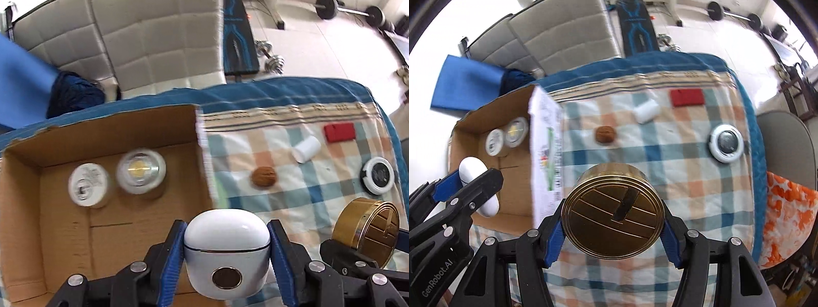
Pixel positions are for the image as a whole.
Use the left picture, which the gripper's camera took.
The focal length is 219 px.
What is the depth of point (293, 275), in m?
0.07
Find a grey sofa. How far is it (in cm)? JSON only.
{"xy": [139, 32], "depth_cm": 54.6}
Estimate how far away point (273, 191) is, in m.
0.35
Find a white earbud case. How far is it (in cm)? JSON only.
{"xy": [226, 260], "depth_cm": 9.9}
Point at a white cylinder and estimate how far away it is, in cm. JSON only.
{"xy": [306, 148], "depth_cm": 34.4}
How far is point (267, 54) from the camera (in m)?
1.30
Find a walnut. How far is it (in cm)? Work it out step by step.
Pixel: (264, 177)
Opposite edges: (252, 182), (275, 172)
Size in the image = sqrt((275 - 252)^2 + (182 - 172)^2) = 25 px
Real size: about 4.1 cm
Depth = focal length * real size / size in the image = 219 * 4.1 / 25 = 35.9 cm
